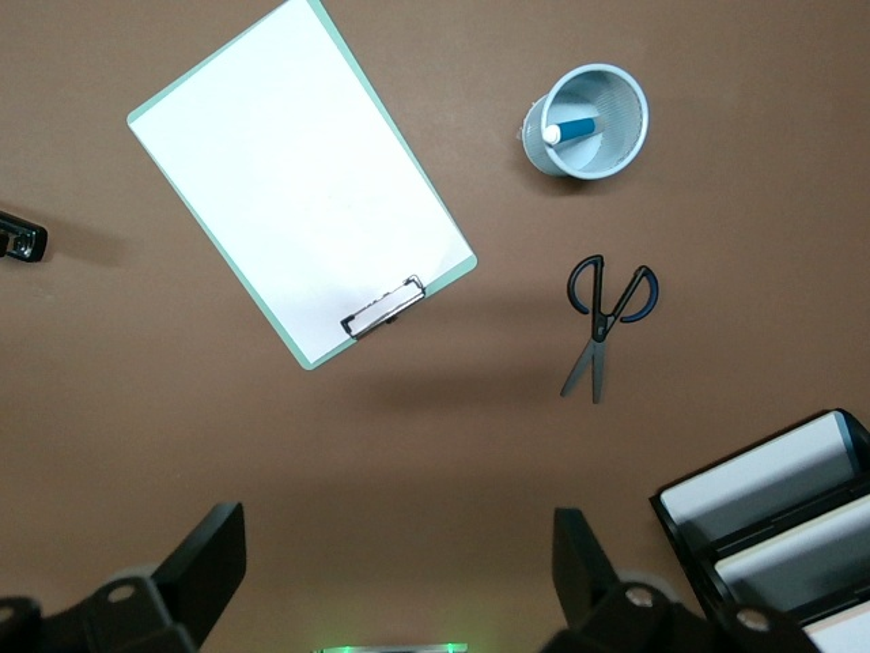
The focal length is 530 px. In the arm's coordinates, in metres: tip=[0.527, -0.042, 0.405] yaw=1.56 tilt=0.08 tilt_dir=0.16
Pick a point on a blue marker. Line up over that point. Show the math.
Blue marker: at (571, 129)
Going straight down, the gripper lands at: (418, 309)
Gap right in the picture ≈ 0.141 m
Gap up in the picture ≈ 0.171 m
Picture right, in the arm's axes = (cos(yaw), sin(yaw)) = (cos(1.56), sin(1.56)) = (0.011, 1.000)
Picture up, in the arm's axes = (-sin(yaw), cos(yaw)) = (-1.000, 0.011)
Move = gap right * picture right + gap up * picture up = 0.141 * (0.011, 1.000) + 0.171 * (-1.000, 0.011) = (-0.169, 0.143) m
Target = tip + move = (0.527, -0.042) + (-0.169, 0.143) = (0.358, 0.101) m
Distance to move = sqrt((-0.169)^2 + 0.143^2) = 0.221 m
Already lined up (within 0.02 m)? 0.221 >= 0.02, so no
